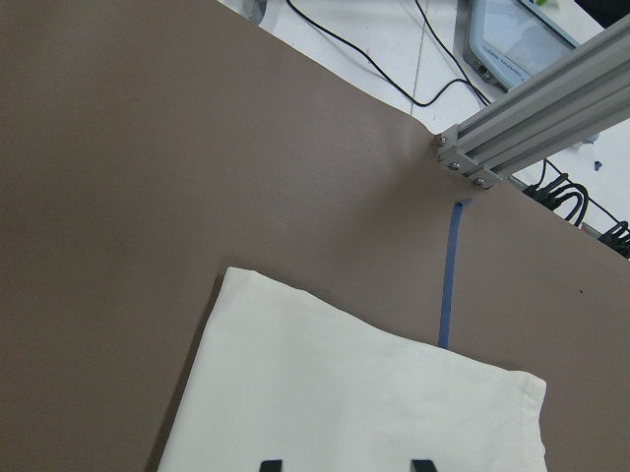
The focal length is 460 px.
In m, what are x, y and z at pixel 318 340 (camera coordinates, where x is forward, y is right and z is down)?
(0.310, 0.002, 0.069)

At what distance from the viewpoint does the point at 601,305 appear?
1.634 feet

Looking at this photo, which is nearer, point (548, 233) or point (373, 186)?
point (373, 186)

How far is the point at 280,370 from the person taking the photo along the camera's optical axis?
29.0cm

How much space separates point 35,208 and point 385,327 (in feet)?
0.786

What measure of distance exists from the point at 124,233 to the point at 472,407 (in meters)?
0.287

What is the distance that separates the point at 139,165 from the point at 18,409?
148mm

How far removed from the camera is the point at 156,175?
288 millimetres

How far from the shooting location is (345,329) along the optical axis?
323mm

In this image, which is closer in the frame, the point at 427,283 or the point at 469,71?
the point at 427,283

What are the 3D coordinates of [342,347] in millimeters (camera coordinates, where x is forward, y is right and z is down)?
(318, 18, 76)

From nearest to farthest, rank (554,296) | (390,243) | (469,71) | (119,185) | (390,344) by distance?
(119,185)
(390,344)
(390,243)
(554,296)
(469,71)

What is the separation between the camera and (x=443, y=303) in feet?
1.245

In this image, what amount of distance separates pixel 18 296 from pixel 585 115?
15.05 inches

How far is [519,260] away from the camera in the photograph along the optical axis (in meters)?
0.448

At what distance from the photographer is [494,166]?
0.418 m

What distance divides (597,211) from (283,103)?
615 millimetres

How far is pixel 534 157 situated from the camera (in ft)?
1.286

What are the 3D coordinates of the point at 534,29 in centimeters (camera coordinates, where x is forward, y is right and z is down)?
(80.3, 38.5, -37.0)

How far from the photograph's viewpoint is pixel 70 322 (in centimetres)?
24.0

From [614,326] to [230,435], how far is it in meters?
0.444

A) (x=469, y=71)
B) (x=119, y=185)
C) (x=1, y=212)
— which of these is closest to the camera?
(x=1, y=212)
